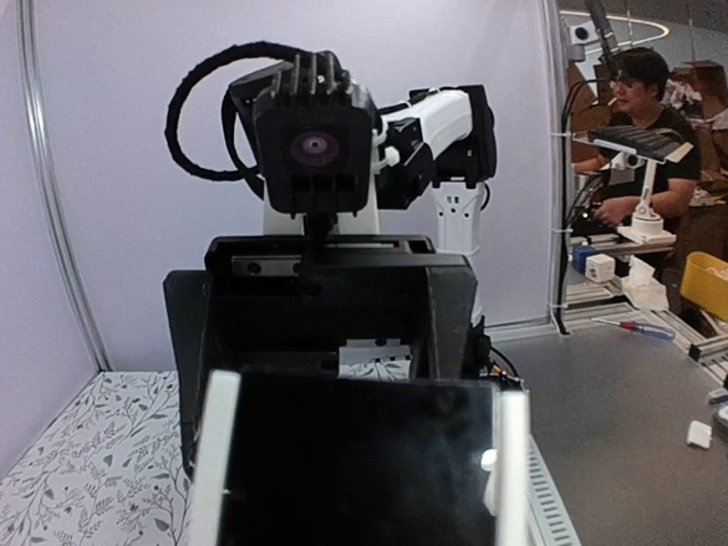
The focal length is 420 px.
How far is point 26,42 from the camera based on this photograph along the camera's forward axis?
1.979 ft

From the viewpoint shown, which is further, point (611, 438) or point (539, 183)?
point (539, 183)

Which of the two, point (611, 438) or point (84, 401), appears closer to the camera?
point (611, 438)

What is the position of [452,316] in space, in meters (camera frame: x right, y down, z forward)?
(0.032, 0.016, 0.150)

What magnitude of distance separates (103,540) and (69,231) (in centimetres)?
64.9

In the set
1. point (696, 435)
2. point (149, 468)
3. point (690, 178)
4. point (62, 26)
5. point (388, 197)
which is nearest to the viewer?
point (388, 197)

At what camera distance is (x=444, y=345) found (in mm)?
143

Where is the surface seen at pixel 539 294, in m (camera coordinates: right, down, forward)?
(0.359, 0.043, 0.821)

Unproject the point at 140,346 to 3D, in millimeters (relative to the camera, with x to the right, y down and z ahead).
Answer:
(-505, 167, 859)

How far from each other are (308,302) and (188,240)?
0.688m

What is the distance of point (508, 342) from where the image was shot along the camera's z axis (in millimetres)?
780

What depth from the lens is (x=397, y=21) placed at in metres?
0.648

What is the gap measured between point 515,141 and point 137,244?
0.763 m

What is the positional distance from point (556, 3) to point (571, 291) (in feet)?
2.120

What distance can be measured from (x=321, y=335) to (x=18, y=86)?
91.7cm

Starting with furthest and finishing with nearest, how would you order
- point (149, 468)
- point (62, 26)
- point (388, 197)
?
point (62, 26) → point (149, 468) → point (388, 197)

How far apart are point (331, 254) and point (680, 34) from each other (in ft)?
15.725

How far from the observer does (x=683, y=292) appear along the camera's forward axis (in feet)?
3.425

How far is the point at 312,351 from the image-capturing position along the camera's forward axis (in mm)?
182

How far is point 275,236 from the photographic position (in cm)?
18.2

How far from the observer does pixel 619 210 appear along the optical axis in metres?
1.209

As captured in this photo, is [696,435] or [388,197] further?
[696,435]

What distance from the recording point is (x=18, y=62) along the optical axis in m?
0.603
